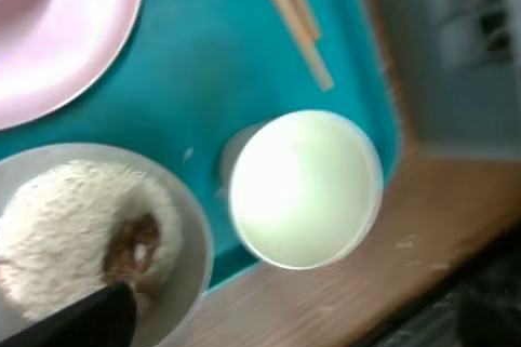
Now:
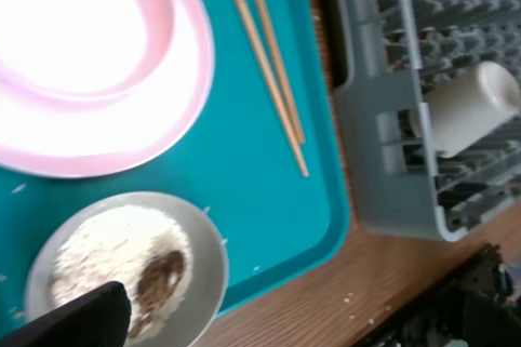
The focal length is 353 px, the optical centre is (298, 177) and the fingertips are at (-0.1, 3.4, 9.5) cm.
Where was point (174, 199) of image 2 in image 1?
[122, 150]
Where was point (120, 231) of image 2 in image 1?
[70, 195]
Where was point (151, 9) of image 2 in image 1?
out of view
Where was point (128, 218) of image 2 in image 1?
[77, 178]
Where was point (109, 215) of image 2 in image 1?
[52, 176]
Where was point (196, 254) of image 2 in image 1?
[180, 214]
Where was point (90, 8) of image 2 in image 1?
out of view
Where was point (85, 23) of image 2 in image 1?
out of view
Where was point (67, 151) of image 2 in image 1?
out of view
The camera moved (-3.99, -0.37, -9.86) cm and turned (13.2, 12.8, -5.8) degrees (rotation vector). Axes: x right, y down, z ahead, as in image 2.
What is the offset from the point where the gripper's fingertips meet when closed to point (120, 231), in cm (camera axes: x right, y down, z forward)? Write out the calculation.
Match in image 1: (70, 195)
Lens distortion: small
Corrected for the turn = (70, 195) rotated by (-13.2, -12.8, 5.8) degrees = (-81, 258)
Shift in x = -81 - 120 = -201 px
Pixels from centre = -81 - 298 = -379 px
Depth = (focal length * move right - pixels from centre * move ahead) / shift = (353 * (-3.99) - (-379) * (-9.86)) / (-201) = (-1408.47 - 3736.94) / (-201) = -5145.41 / (-201) = 25.6 cm
Right of the camera = (x - centre x) * depth / focal length = (120 - 298) * 25.6 / 353 = -12.9 cm
Down from the camera = (y - centre y) * depth / focal length = (231 - 177) * 25.6 / 353 = 3.9 cm
From the fingertips = (right, down, depth) - fingertips = (-12.9, 3.9, 25.6) - (-0.1, 3.4, 9.5) = (-12.8, 0.5, 16.1) cm
Between the fingers? no
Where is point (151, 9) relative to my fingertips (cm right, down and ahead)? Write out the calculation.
Match in image 1: out of view, so can't triangulate
Estimated depth ~ 24.3 cm
Right of the camera ~ -10.2 cm
Down from the camera ~ -11.7 cm
From the fingertips = (right, down, depth) - fingertips = (-10.2, -11.7, 24.3) - (-0.1, 3.4, 9.5) = (-10.1, -15.1, 14.8) cm
Between the fingers? no
